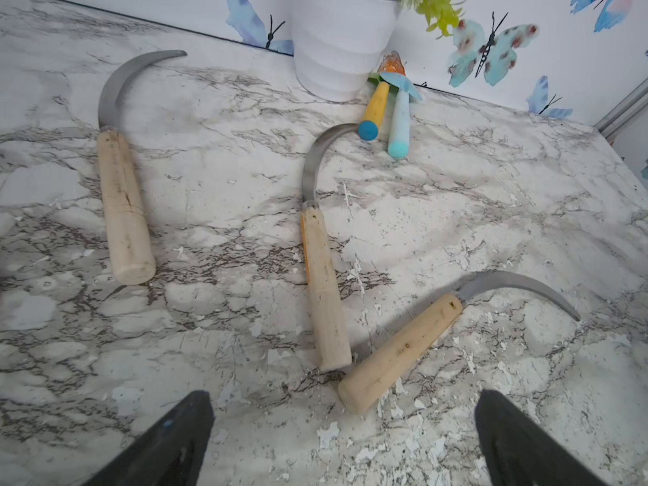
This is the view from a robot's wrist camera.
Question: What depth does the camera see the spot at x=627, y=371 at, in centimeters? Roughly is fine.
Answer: The camera is 25 cm from the spot at x=627, y=371.

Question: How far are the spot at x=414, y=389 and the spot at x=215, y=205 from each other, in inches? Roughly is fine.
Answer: Best guess: 9 in.

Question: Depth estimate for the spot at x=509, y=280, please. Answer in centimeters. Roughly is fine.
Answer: That's 28 cm.

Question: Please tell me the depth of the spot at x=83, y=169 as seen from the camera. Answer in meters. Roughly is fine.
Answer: I'd say 0.24 m.

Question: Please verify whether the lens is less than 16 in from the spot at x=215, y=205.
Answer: yes

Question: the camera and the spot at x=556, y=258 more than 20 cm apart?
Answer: yes

